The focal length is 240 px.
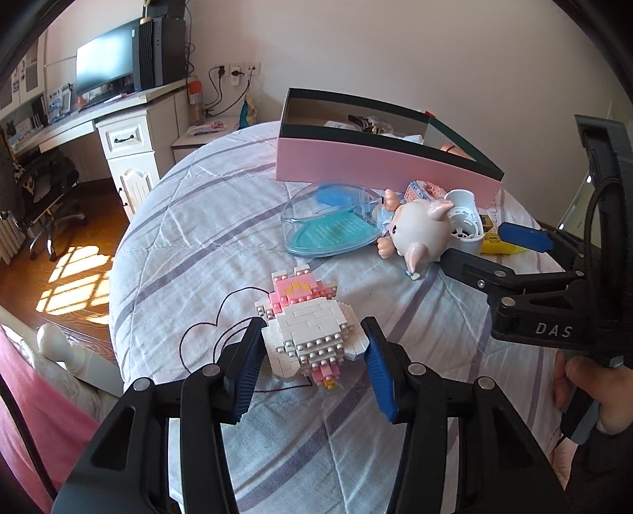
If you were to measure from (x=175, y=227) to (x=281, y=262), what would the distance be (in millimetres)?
91

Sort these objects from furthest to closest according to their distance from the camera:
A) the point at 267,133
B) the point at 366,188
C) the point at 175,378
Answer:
the point at 267,133 → the point at 366,188 → the point at 175,378

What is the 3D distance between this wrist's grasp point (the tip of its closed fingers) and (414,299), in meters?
0.072

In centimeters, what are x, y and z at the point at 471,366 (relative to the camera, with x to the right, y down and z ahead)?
(10.1, 6.7, 11.8)

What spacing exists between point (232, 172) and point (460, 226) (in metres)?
0.216

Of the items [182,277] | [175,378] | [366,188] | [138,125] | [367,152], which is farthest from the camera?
[138,125]

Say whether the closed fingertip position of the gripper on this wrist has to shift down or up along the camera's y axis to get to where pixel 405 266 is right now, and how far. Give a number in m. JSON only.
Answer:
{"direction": "up", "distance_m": 0.031}

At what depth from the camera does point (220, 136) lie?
0.973m

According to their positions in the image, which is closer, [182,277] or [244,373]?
[244,373]

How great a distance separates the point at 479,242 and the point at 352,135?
5.71 inches

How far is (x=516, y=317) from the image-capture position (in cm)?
7.7

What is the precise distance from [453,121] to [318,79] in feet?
3.014

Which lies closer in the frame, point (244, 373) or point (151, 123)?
point (244, 373)

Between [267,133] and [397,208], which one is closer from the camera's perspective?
[397,208]

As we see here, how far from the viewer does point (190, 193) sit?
0.645 ft

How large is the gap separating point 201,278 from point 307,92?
37.4 centimetres

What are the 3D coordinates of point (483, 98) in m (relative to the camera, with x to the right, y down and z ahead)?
(1.155, -1.091, 1.053)

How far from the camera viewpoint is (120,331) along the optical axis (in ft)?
0.364

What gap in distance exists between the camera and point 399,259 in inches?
6.86

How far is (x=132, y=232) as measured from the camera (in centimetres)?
16.1

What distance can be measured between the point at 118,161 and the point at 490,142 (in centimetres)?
231.7

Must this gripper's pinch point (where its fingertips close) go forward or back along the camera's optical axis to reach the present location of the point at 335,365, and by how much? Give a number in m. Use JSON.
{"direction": "back", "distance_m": 0.033}

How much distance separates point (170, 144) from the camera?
92.4cm

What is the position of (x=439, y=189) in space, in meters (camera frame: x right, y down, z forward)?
(0.134, -0.074, 0.223)

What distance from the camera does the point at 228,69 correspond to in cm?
97.0

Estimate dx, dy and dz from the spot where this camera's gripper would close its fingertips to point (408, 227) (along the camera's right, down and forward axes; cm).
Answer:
(5.6, -5.4, 0.2)

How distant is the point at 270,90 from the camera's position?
1103 mm
